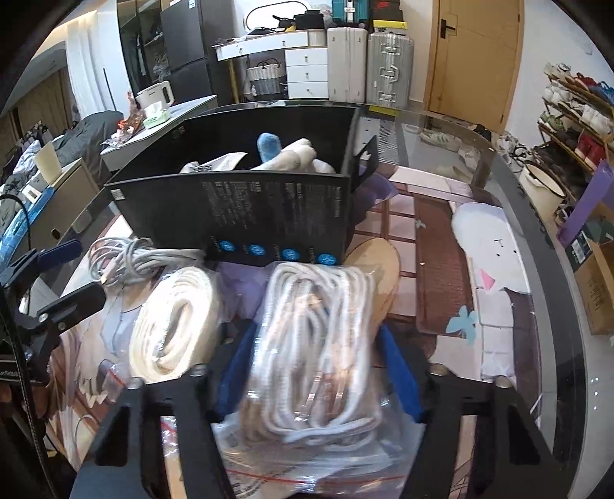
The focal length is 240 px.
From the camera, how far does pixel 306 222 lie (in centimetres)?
11.4

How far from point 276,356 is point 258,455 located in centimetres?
5.2

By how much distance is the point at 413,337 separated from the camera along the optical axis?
0.12m

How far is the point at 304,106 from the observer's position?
0.17 m

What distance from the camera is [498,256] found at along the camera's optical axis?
159mm

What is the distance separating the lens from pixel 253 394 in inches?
3.41

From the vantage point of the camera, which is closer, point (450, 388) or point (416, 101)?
point (450, 388)

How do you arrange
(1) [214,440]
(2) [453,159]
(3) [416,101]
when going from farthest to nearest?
(3) [416,101] > (2) [453,159] > (1) [214,440]

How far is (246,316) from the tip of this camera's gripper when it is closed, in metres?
0.04

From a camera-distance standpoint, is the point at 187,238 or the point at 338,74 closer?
the point at 187,238

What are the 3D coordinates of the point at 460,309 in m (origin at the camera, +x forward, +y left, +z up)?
(0.133, -0.093, -0.029)

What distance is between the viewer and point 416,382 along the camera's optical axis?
67 mm

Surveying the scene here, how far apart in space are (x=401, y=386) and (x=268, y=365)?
5.5 cm

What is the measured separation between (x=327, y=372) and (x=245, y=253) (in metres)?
0.09

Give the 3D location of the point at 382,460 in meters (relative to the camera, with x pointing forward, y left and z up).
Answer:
(0.085, -0.032, -0.097)

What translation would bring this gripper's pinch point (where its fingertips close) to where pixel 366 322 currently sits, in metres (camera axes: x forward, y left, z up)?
(-0.022, -0.021, 0.010)

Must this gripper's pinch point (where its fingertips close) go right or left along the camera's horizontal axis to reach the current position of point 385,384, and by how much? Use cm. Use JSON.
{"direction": "right", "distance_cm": 3.4}

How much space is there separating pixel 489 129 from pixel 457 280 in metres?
2.69

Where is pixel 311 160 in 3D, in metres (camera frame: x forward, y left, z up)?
(0.140, 0.004, 0.067)

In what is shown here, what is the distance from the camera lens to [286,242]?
12.8cm

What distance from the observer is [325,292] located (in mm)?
115

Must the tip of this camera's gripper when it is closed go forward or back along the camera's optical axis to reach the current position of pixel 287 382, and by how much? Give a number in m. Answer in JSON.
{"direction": "back", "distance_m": 0.041}

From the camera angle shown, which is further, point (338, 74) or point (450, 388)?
point (338, 74)

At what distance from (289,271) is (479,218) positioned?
0.19 meters

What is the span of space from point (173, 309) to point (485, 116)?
2786mm

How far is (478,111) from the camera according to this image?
157.4 cm

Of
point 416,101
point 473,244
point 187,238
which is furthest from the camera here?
point 416,101
